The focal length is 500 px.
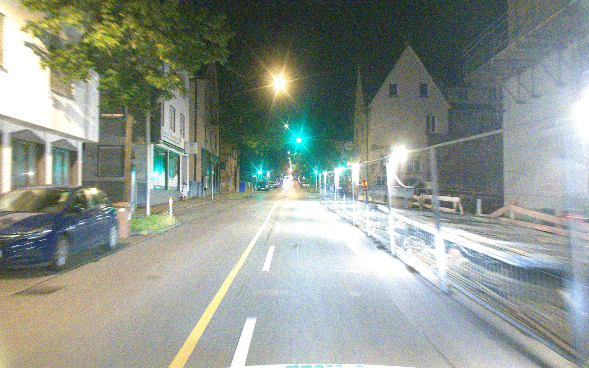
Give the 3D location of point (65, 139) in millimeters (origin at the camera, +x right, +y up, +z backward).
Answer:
(-8422, 1446, -17874)

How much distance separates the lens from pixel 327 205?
31.2m

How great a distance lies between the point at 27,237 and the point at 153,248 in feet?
11.7

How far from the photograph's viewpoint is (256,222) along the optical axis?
18.3 m

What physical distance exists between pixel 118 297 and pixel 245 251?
4172 millimetres

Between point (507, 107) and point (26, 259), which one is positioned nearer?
point (26, 259)

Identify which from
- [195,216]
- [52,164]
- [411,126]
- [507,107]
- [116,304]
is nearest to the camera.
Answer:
[116,304]

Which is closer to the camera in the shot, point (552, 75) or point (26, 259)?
point (26, 259)

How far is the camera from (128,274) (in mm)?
8471

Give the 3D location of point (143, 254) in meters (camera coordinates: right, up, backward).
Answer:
(-3.36, -1.52, -10.69)

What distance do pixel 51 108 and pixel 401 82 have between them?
32585 millimetres

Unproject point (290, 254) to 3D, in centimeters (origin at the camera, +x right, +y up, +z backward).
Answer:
(-19, -147, -1037)

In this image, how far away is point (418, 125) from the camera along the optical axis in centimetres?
4293

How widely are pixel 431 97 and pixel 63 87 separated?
108ft

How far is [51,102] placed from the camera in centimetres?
1564

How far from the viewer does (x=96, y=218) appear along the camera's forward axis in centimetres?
1034

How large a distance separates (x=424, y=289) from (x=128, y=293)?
4.23 metres

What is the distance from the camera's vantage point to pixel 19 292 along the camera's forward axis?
7161 millimetres

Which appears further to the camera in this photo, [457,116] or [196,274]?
[457,116]

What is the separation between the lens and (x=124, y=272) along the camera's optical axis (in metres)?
8.67

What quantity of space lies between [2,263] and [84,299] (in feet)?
7.62

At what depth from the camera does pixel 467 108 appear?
146ft

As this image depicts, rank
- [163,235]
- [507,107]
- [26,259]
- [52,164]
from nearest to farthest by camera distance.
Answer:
[26,259] → [163,235] → [52,164] → [507,107]
